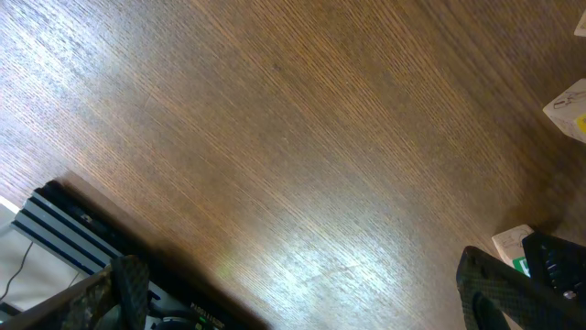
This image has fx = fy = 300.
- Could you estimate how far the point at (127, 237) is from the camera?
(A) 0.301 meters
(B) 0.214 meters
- A
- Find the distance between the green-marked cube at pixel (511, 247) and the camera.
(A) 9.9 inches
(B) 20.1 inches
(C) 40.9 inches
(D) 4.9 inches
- A
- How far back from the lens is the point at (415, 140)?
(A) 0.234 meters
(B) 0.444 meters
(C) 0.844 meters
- A
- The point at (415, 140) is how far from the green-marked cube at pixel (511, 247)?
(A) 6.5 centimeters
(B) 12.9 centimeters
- B
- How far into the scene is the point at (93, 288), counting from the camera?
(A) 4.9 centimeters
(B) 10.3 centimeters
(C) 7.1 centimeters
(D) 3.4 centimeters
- C
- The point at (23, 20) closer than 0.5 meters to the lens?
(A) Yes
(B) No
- A
